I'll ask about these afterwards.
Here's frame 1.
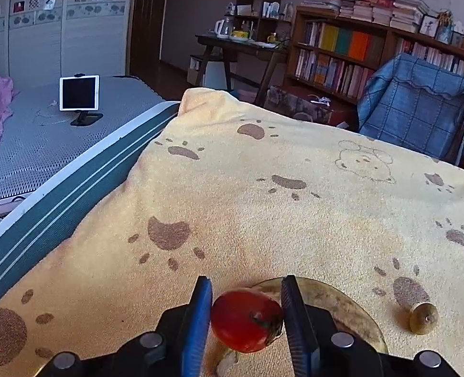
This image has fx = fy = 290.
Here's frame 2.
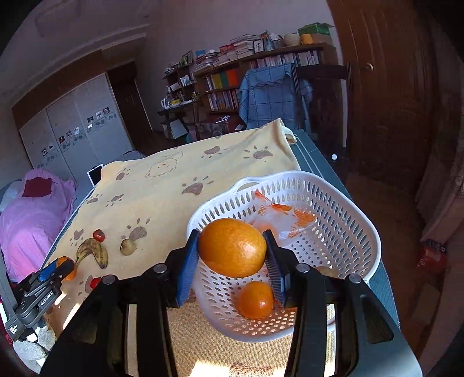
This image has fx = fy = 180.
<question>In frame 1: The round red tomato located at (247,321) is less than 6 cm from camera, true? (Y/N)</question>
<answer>N</answer>
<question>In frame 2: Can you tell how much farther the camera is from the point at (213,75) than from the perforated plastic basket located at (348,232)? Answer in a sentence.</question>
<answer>It's 161.5 cm deeper.</answer>
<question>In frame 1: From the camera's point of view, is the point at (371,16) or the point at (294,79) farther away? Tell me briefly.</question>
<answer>Farther: the point at (294,79)</answer>
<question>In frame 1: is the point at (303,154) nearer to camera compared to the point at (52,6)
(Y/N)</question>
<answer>Y</answer>
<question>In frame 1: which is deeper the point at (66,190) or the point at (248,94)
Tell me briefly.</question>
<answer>Probably the point at (248,94).</answer>
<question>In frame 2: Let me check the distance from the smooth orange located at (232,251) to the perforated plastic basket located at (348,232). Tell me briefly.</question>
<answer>Roughly 13.5 cm.</answer>
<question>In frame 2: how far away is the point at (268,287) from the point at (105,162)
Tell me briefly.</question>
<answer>405.1 cm</answer>
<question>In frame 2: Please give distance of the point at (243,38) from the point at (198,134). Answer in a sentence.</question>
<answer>They're about 120.2 cm apart.</answer>
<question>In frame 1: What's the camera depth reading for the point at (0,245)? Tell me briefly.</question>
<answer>Maybe 22.2 cm.</answer>
